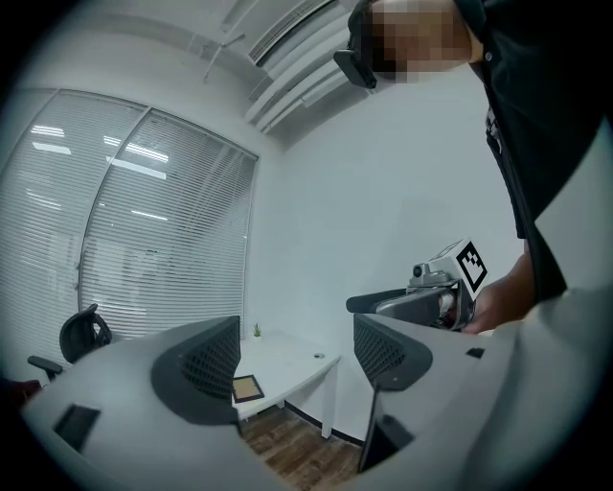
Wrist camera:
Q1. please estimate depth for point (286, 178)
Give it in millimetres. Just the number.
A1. 1401

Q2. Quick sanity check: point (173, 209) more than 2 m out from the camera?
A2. No.

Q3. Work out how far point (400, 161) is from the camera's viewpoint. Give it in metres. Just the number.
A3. 0.729

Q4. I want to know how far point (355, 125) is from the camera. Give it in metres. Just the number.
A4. 0.993

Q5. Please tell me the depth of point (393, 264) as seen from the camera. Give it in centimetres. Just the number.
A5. 68.4

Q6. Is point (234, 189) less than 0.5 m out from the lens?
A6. No.

